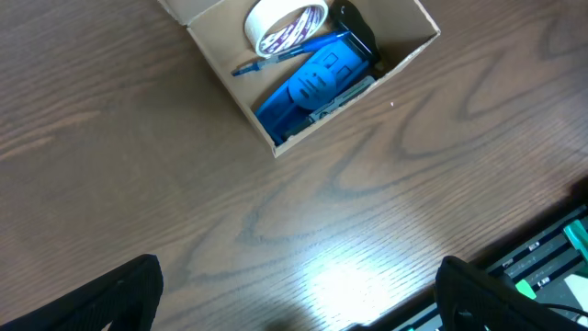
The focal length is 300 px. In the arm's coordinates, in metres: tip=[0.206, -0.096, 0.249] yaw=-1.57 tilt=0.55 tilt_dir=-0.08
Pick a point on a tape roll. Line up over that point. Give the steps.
Tape roll: pixel (288, 37)
Going straight down, the gripper lands at: (284, 215)
Offset right in the image ≈ 0.001 m
Offset up in the image ≈ 0.200 m
Image right, in the arm's axes = (cos(yaw), sin(yaw)) = (cos(-1.57), sin(-1.57)) = (0.001, -1.000)
Image up, in the arm's axes = (-sin(yaw), cos(yaw)) = (1.000, 0.001)
Move = offset right × image right + offset up × image up = 0.001 × (0.001, -1.000) + 0.200 × (1.000, 0.001) = (0.200, -0.001) m
Goal = tip + move = (0.206, -0.096) + (0.200, -0.001) = (0.406, -0.097) m
Distance to move = √(0.200² + (-0.001)²) = 0.200 m
Already lined up (within 0.02 m)? 0.200 ≥ 0.02, so no
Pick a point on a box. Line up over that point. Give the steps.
Box: pixel (405, 28)
Going straight down, the gripper lands at: (284, 215)
Offset right in the image ≈ 0.120 m
Offset up in the image ≈ 0.196 m
Image right, in the arm's axes = (cos(yaw), sin(yaw)) = (cos(-1.57), sin(-1.57)) = (0.001, -1.000)
Image up, in the arm's axes = (-sin(yaw), cos(yaw)) = (1.000, 0.001)
Move = offset right × image right + offset up × image up = 0.120 × (0.001, -1.000) + 0.196 × (1.000, 0.001) = (0.196, -0.120) m
Goal = tip + move = (0.206, -0.096) + (0.196, -0.120) = (0.402, -0.216) m
Distance to move = √(0.196² + (-0.120)²) = 0.230 m
Already lined up (within 0.02 m)? 0.230 ≥ 0.02, so no
